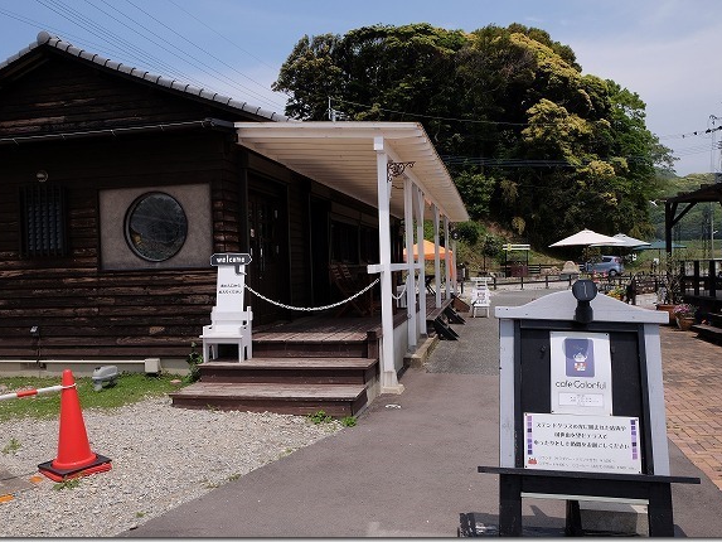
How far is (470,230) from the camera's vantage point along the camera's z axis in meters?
43.7

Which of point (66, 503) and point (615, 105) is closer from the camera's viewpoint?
point (66, 503)

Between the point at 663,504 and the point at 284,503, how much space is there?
2.32m

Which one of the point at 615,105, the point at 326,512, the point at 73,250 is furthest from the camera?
the point at 615,105

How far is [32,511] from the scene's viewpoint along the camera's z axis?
4.07 metres

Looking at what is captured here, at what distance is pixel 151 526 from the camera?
3.80 metres

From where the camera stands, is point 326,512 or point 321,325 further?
point 321,325

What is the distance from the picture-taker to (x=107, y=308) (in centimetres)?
856

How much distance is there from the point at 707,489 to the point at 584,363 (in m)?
2.15

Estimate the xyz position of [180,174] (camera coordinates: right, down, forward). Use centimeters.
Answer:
(-238, -127, 821)

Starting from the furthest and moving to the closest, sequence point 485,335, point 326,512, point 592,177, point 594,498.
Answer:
1. point 592,177
2. point 485,335
3. point 326,512
4. point 594,498

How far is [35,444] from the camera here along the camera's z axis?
569 cm

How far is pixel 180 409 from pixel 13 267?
401 centimetres

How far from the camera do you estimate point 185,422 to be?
6.23m

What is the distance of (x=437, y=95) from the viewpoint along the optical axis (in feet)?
160

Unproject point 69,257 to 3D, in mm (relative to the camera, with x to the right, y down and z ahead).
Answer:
(-4073, -185, 8682)

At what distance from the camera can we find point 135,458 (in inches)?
202

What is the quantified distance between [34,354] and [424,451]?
250 inches

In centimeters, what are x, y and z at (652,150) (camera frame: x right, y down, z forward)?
(2916, -1206, 6283)

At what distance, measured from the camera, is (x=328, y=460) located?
5.03m

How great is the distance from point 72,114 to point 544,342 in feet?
26.1

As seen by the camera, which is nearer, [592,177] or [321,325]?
[321,325]

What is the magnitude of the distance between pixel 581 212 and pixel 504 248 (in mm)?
6212
